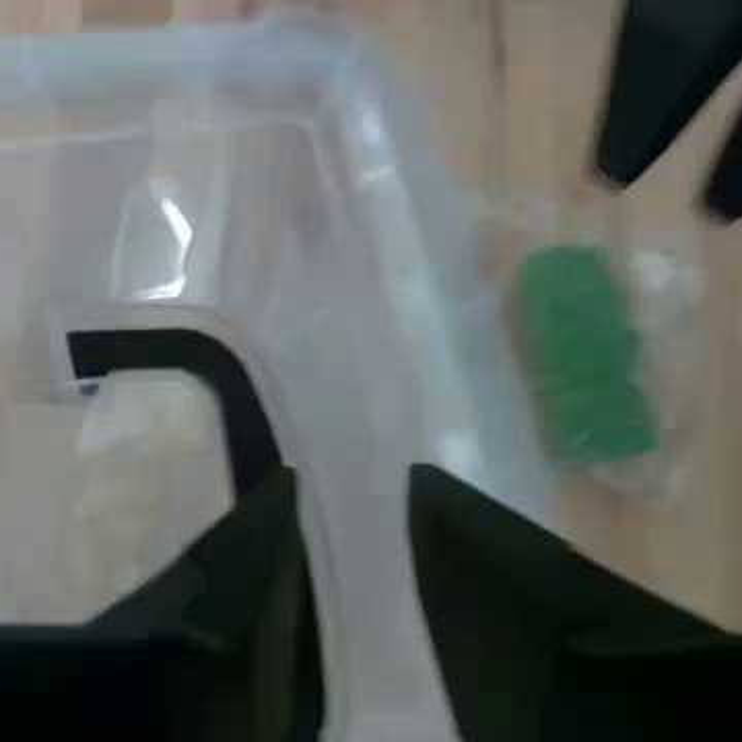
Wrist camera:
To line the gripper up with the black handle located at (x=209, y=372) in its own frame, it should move 0.045 m left and 0.047 m down.
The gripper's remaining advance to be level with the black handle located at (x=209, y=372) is 0.191 m.
